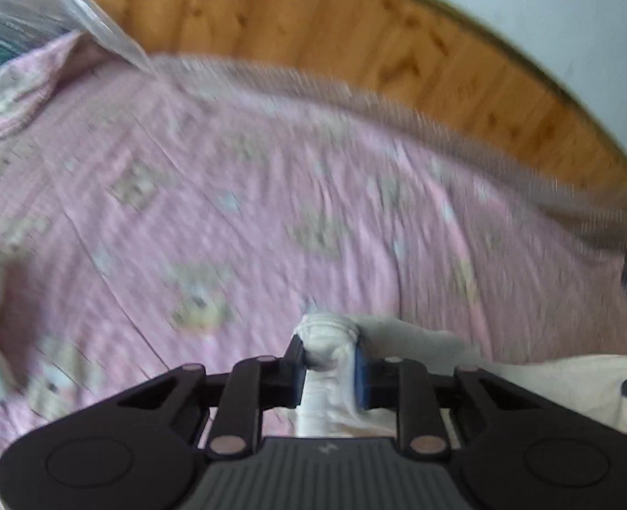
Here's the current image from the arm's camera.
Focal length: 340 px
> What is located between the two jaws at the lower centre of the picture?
A piece of white fabric
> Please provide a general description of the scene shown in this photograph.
A black two-jawed gripper holds a piece of white fabric above a pink sheet printed with cartoon animals. Clear plastic material lies along the edge of the sheet. Beyond it are a curved wooden surface and a plain pale area.
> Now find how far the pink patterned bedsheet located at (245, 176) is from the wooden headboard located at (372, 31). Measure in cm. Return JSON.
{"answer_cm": 27.0}
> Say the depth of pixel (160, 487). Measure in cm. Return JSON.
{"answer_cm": 4.4}
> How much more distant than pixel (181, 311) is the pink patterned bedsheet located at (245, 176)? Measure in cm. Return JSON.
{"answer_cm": 10.5}
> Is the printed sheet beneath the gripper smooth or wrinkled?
Wrinkled
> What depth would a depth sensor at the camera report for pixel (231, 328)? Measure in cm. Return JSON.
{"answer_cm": 24.1}
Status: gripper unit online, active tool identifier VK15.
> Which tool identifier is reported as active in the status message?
VK15
